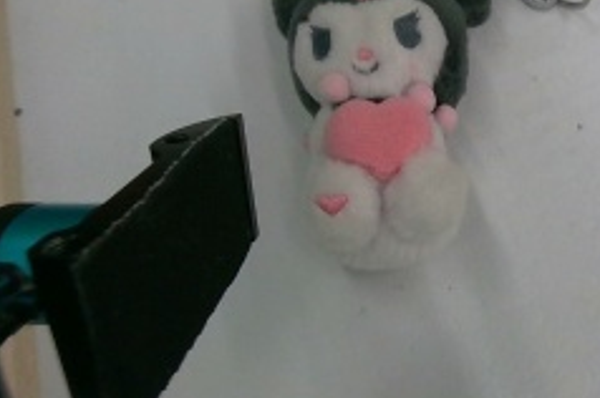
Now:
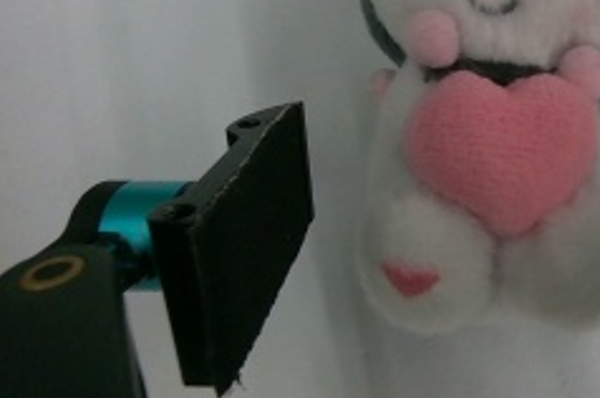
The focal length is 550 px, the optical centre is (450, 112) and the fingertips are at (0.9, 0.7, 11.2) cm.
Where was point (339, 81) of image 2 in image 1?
[282, 155]
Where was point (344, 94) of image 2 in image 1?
[286, 162]
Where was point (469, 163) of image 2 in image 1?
[357, 135]
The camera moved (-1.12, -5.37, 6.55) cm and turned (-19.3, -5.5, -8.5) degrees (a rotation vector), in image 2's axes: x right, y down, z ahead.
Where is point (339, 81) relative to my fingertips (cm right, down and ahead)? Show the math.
In image 1: (282, 155)
Lens distortion: small
Corrected for the turn = (282, 155) rotated by (19.3, 5.5, 8.5) degrees = (343, -54)
Parallax in y = -54 - 81 = -135 px
Pixels from centre = -54 - 112 = -166 px
Depth = (focal length * move down - pixels from centre * move ahead) / parallax = (550 * (-5.37) - (-166) * 6.55) / (-135) = (-2953.5 - (-1087.3)) / (-135) = -1866.2 / (-135) = 13.8 cm
Right of the camera = (x - centre x) * depth / focal length = (339 - 450) * 13.8 / 550 = -2.8 cm
Down from the camera = (y - centre y) * depth / focal length = (81 - 112) * 13.8 / 550 = -0.8 cm
Offset = (right, down, depth) - fingertips = (-2.8, -0.8, 13.8) - (0.9, 0.7, 11.2) = (-3.7, -1.5, 2.6) cm
Between the fingers? no
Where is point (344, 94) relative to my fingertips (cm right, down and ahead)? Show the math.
In image 1: (286, 162)
Lens distortion: small
Corrected for the turn = (286, 162) rotated by (19.3, 5.5, 8.5) degrees = (346, -46)
Parallax in y = -46 - 94 = -140 px
Pixels from centre = -46 - 112 = -158 px
Depth = (focal length * move down - pixels from centre * move ahead) / parallax = (550 * (-5.37) - (-158) * 6.55) / (-140) = (-2953.5 - (-1034.9)) / (-140) = -1918.6 / (-140) = 13.7 cm
Right of the camera = (x - centre x) * depth / focal length = (344 - 450) * 13.7 / 550 = -2.6 cm
Down from the camera = (y - centre y) * depth / focal length = (94 - 112) * 13.7 / 550 = -0.4 cm
Offset = (right, down, depth) - fingertips = (-2.6, -0.4, 13.7) - (0.9, 0.7, 11.2) = (-3.5, -1.1, 2.5) cm
Between the fingers? no
